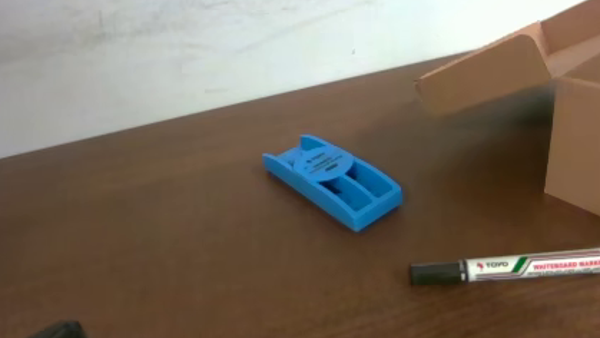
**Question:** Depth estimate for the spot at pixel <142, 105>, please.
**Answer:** approx. 615 millimetres

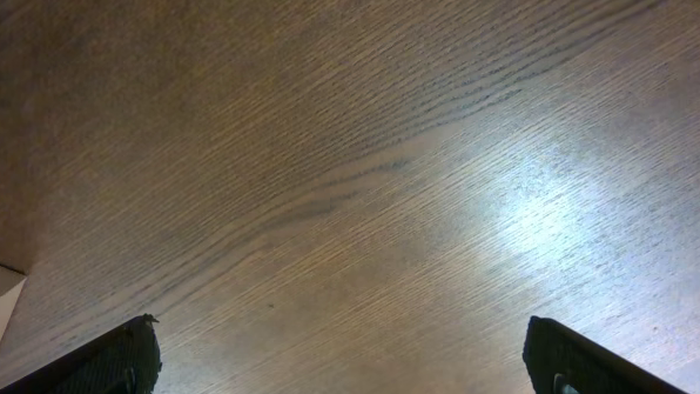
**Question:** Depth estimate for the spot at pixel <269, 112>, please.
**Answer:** approx. 210 millimetres

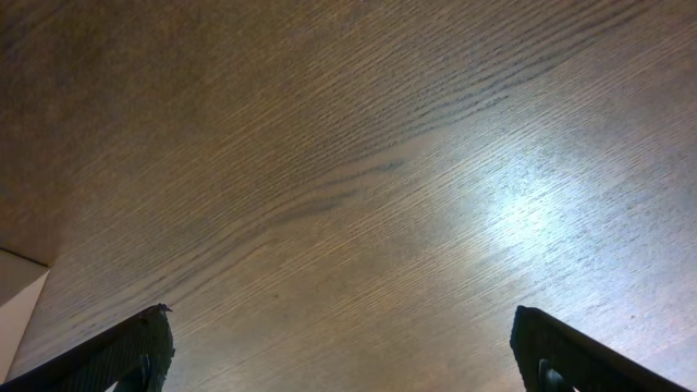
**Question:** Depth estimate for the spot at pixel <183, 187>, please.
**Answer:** approx. 220 millimetres

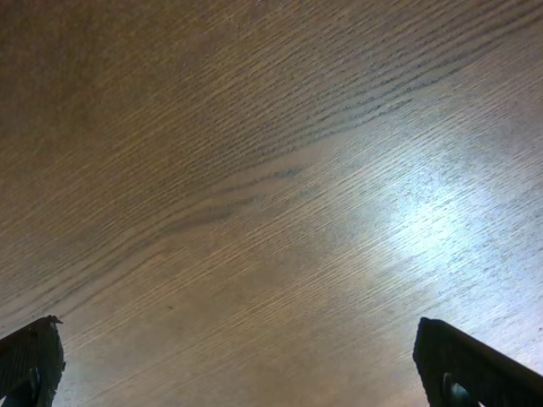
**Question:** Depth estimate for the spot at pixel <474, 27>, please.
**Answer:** approx. 217 millimetres

